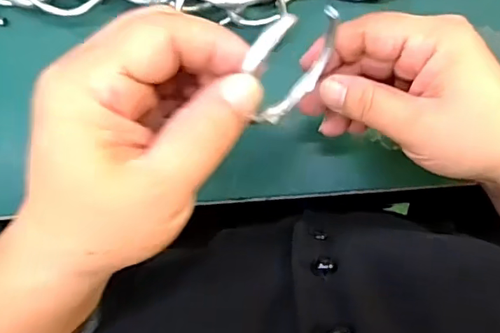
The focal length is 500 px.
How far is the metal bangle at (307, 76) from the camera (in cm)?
21.4
